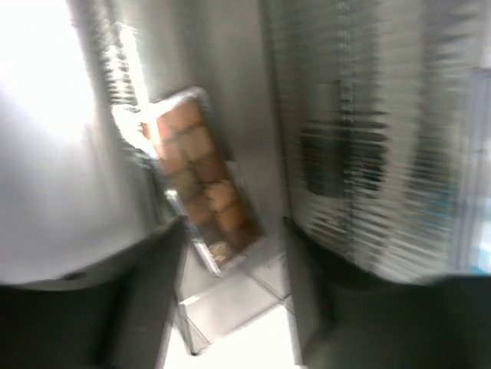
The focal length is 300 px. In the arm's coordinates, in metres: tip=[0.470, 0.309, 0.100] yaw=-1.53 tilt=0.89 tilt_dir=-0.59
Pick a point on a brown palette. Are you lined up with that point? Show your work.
Brown palette: pixel (192, 159)
Where the gripper would land if lowered vertically: (172, 193)
Error right in the picture ≈ 0.016 m
Error up in the picture ≈ 0.023 m
Picture right, in the arm's axes = (cos(yaw), sin(yaw)) = (cos(-1.53), sin(-1.53)) = (0.041, -0.999)
Picture up, in the arm's axes = (-sin(yaw), cos(yaw)) = (0.999, 0.041)
Move = error right × picture right + error up × picture up = 0.016 × (0.041, -0.999) + 0.023 × (0.999, 0.041) = (0.024, -0.015) m
Goal = tip + move = (0.470, 0.309) + (0.024, -0.015) = (0.494, 0.294) m
Distance to move = √(0.024² + (-0.015)²) = 0.028 m
Lined up (within 0.02 m)? 0.028 ≥ 0.02, so no
